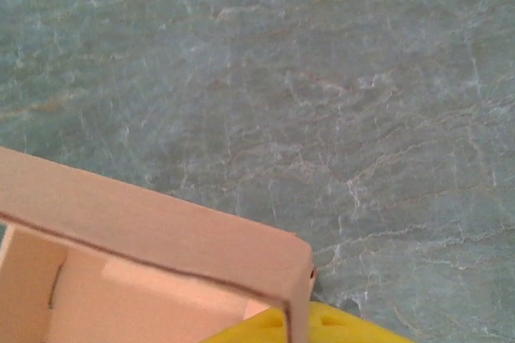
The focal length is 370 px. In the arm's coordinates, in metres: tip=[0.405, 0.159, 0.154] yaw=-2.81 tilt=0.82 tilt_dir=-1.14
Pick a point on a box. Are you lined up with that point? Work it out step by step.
Box: pixel (119, 274)
Where the gripper would land if lowered vertically: (326, 321)
Error right in the image ≈ -0.110 m
Error up in the image ≈ 0.024 m
Image right, in the arm's axes = (cos(yaw), sin(yaw)) = (cos(-2.81), sin(-2.81)) = (-0.946, -0.326)
Image up, in the arm's axes = (-sin(yaw), cos(yaw)) = (0.326, -0.946)
Move = error right * image right + error up * image up = -0.110 * (-0.946, -0.326) + 0.024 * (0.326, -0.946) = (0.112, 0.013) m
New position = tip + move = (0.405, 0.159) + (0.112, 0.013) = (0.517, 0.172) m
Length of the move = sqrt(0.112^2 + 0.013^2) = 0.113 m
Lined up (within 0.02 m)? 0.113 >= 0.02, so no
